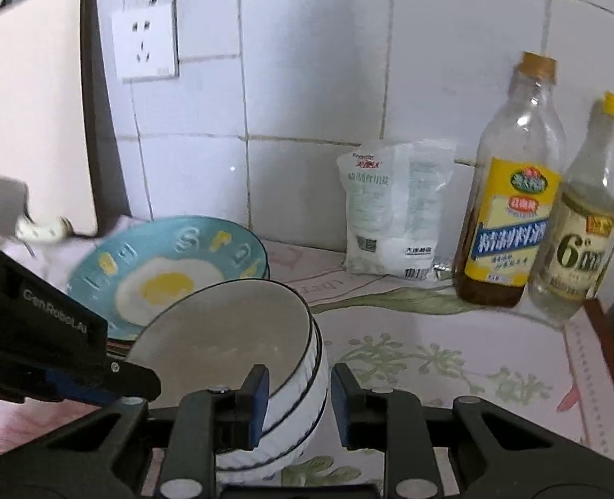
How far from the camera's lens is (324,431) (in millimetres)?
269

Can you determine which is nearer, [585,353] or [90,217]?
[585,353]

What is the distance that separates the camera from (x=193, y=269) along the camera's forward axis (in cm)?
40.2

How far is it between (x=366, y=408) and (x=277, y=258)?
370mm

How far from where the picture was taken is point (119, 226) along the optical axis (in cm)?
51.0

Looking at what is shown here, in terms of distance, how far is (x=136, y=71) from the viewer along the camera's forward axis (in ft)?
1.361

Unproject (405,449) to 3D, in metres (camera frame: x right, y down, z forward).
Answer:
(0.019, 0.037, 0.066)

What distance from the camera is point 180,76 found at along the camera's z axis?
0.414 meters

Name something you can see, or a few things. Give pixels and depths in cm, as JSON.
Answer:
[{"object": "white salt bag", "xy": [393, 209], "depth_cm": 39.2}, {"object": "cutting board", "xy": [38, 112], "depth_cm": 43.7}, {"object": "oil bottle", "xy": [513, 198], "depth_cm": 33.0}, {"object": "blue fried-egg plate", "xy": [166, 273], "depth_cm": 39.6}, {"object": "vinegar bottle", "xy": [582, 225], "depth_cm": 32.2}]

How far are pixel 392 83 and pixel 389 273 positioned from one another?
0.200 metres

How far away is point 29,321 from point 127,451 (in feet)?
0.272

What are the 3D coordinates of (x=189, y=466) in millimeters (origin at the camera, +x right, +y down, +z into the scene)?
(-21, 38, 60)

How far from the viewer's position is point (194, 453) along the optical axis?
0.209 feet

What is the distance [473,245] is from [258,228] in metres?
0.260

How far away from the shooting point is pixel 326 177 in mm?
440

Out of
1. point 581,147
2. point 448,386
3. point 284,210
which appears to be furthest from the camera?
point 284,210

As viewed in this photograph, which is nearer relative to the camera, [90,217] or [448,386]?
[448,386]

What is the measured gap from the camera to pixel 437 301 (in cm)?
39.5
